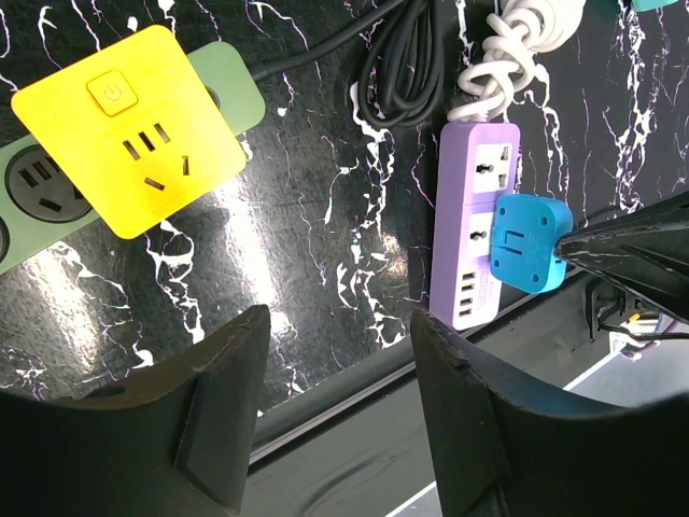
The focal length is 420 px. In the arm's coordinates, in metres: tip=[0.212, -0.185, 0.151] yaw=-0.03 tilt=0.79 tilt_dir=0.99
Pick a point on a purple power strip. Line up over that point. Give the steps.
Purple power strip: pixel (479, 153)
Where the gripper would land: (240, 248)
Gap right in the picture ~ 0.159 m
Gap up in the picture ~ 0.063 m
Picture right, in the arm's axes = (cos(yaw), sin(yaw)) = (cos(-0.03), sin(-0.03)) = (1.000, -0.030)
Picture up, in the arm's axes = (-sin(yaw), cos(yaw)) = (0.030, 1.000)
Move = gap right * picture right + gap up * picture up = 0.159 * (1.000, -0.030) + 0.063 * (0.030, 1.000) = (0.161, 0.058) m
Target = tip + move = (0.212, -0.185) + (0.161, 0.058) = (0.373, -0.127) m
Length of the move = sqrt(0.161**2 + 0.058**2) = 0.171 m
Already lined up (within 0.02 m)? 0.171 >= 0.02, so no
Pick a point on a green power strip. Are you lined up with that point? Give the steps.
Green power strip: pixel (27, 234)
Where the gripper would land: (240, 248)
Gap right in the picture ~ -0.107 m
Gap up in the picture ~ 0.020 m
Picture right, in the arm's axes = (cos(yaw), sin(yaw)) = (cos(-0.03), sin(-0.03)) = (1.000, -0.030)
Picture up, in the arm's axes = (-sin(yaw), cos(yaw)) = (0.030, 1.000)
Move = gap right * picture right + gap up * picture up = -0.107 * (1.000, -0.030) + 0.020 * (0.030, 1.000) = (-0.106, 0.023) m
Target = tip + move = (0.212, -0.185) + (-0.106, 0.023) = (0.106, -0.162) m
Length of the move = sqrt((-0.106)**2 + 0.023**2) = 0.108 m
Lined up (within 0.02 m)? 0.108 >= 0.02, so no
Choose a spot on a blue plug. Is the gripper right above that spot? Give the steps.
Blue plug: pixel (530, 225)
Where the gripper would land: (240, 248)
Gap right in the picture ~ 0.178 m
Gap up in the picture ~ 0.015 m
Picture right, in the arm's axes = (cos(yaw), sin(yaw)) = (cos(-0.03), sin(-0.03)) = (1.000, -0.030)
Picture up, in the arm's axes = (-sin(yaw), cos(yaw)) = (0.030, 1.000)
Move = gap right * picture right + gap up * picture up = 0.178 * (1.000, -0.030) + 0.015 * (0.030, 1.000) = (0.178, 0.010) m
Target = tip + move = (0.212, -0.185) + (0.178, 0.010) = (0.390, -0.175) m
Length of the move = sqrt(0.178**2 + 0.010**2) = 0.178 m
Lined up (within 0.02 m)? 0.178 >= 0.02, so no
